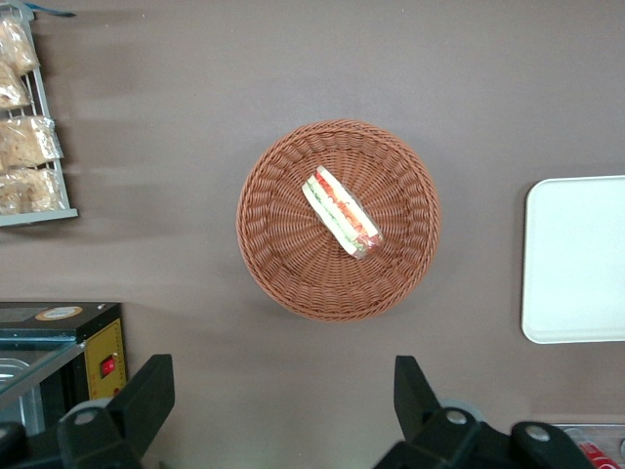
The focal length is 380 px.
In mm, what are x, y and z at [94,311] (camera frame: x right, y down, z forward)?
(-345, 112, 587)

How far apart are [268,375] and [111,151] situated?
0.45m

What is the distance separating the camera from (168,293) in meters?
0.63

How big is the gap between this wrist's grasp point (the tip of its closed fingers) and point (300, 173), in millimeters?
440

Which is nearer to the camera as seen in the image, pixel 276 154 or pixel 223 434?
pixel 276 154

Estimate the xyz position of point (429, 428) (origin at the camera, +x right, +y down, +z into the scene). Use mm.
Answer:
(30, 50, 100)

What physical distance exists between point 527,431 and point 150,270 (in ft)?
2.04

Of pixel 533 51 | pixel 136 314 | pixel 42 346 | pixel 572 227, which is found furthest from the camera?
pixel 136 314

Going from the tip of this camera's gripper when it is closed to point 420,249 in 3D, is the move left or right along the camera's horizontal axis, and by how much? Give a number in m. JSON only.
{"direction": "right", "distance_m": 0.167}

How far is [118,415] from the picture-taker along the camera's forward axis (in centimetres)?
11.2

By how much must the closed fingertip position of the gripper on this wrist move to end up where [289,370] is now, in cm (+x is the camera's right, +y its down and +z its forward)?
(-3.2, 17.1, 48.1)

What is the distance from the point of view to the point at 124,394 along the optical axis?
0.383 ft

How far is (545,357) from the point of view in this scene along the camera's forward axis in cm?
62.5

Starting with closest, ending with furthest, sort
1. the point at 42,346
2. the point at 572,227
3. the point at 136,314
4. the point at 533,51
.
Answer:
the point at 42,346
the point at 533,51
the point at 572,227
the point at 136,314

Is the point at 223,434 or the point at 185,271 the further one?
the point at 223,434

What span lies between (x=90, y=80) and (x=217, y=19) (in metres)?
0.22

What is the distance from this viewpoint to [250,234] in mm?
565

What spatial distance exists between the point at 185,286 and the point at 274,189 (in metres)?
0.22

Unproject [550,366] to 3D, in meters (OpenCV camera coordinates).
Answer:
(0.392, 0.212, 0.628)

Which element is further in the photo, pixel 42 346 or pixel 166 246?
pixel 166 246

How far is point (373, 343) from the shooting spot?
63.1 cm

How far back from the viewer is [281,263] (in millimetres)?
600

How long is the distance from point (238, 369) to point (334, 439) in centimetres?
20.8

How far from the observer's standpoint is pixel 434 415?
107 mm

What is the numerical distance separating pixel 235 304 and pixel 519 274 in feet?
1.52

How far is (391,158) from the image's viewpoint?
545 mm

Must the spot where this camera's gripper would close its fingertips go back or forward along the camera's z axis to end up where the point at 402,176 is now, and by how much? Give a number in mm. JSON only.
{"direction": "forward", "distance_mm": 392}
